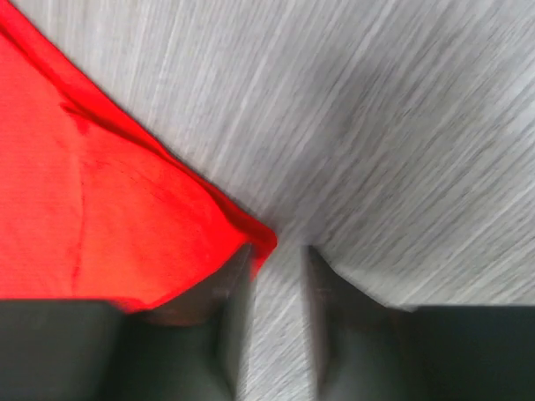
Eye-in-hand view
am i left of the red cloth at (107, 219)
No.
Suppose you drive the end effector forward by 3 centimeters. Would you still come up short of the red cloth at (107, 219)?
Yes.
